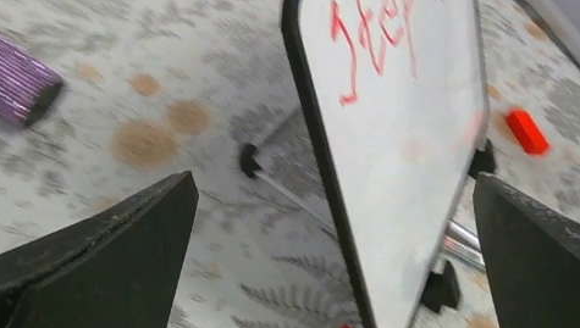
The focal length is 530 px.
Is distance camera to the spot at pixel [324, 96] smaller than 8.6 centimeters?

no

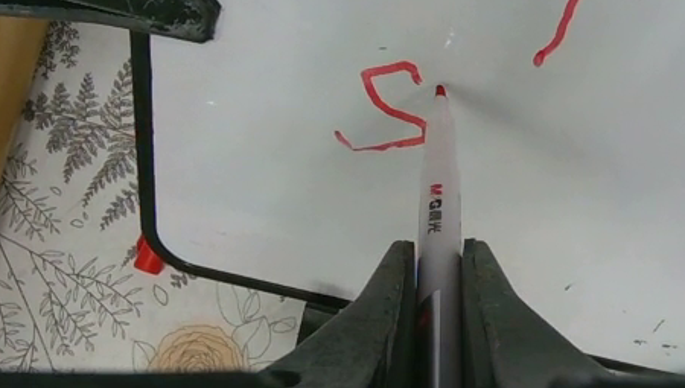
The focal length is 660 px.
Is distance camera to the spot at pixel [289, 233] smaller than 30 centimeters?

yes

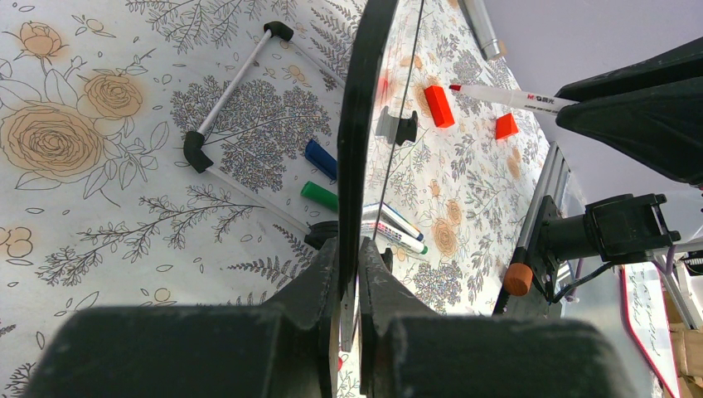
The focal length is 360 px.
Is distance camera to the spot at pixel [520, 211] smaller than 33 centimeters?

no

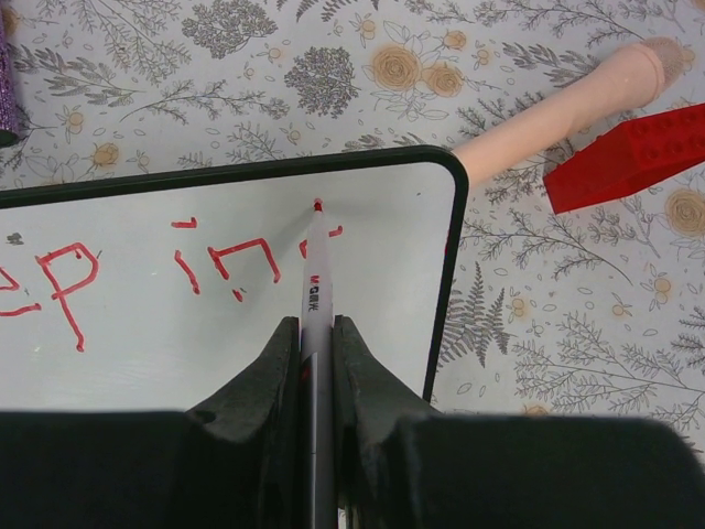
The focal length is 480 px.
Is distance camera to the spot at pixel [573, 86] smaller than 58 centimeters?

yes

